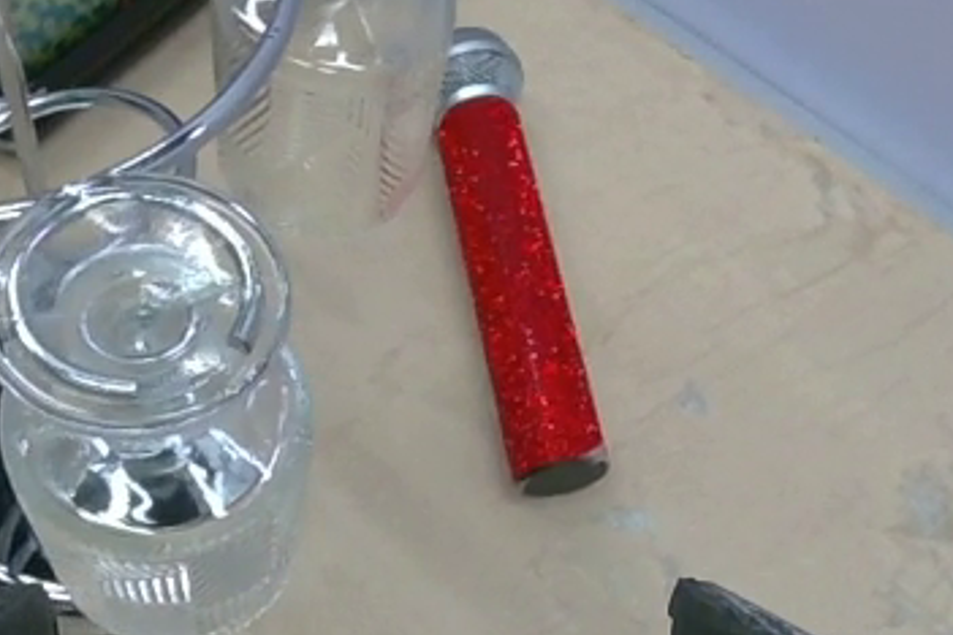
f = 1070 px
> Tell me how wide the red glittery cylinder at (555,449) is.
Probably around 3.8 centimeters.
